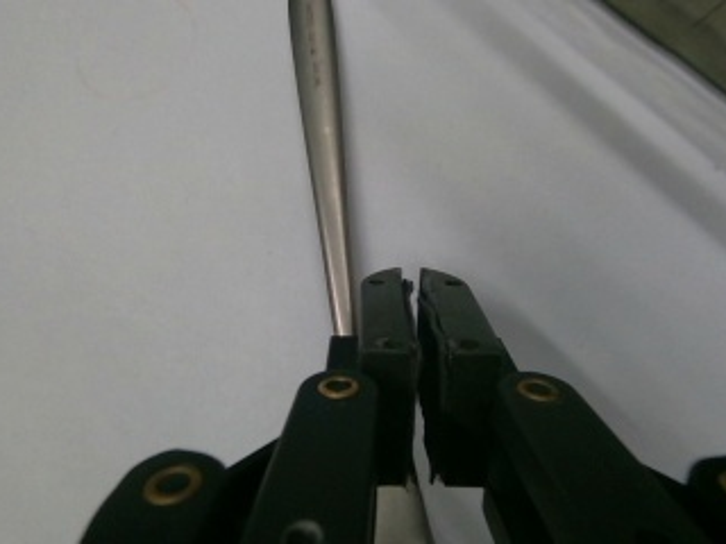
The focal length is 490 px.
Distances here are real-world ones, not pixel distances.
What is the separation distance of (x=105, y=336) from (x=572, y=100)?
134mm

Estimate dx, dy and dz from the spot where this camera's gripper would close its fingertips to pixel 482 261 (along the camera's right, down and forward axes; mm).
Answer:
(20, -11, 5)

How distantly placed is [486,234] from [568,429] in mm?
64

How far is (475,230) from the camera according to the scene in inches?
4.71

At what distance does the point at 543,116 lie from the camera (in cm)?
12.6

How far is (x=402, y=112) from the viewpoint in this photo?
0.130 meters

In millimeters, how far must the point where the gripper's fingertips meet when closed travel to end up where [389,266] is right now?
13

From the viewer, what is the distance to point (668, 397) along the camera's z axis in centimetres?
10.5

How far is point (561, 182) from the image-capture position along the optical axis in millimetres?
121

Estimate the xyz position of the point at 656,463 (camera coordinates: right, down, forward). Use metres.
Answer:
(0.061, 0.040, 0.102)

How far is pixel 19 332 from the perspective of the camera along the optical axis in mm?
129

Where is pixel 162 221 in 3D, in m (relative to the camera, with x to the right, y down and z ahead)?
(-0.054, -0.014, 0.131)

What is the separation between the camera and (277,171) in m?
0.131

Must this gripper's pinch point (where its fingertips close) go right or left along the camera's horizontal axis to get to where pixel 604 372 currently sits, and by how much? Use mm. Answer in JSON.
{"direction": "right", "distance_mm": 45}

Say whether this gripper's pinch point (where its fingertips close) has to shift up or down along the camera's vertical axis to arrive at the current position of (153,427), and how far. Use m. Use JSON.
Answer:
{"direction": "down", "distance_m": 0.029}

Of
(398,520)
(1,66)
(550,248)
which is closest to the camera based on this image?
(398,520)

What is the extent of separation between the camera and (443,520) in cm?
8.9

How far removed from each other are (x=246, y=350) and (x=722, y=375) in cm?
10.7

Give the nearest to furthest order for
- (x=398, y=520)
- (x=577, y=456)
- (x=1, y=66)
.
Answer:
(x=577, y=456), (x=398, y=520), (x=1, y=66)

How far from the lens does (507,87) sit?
0.129 metres

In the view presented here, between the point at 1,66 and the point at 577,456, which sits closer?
the point at 577,456

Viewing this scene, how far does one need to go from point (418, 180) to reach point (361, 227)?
0.74 inches

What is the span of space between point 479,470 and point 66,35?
16.9 centimetres

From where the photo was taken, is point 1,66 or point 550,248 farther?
point 1,66

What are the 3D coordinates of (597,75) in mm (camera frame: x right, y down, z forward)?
(60, -51, 127)

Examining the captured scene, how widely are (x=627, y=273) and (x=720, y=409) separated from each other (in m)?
0.034
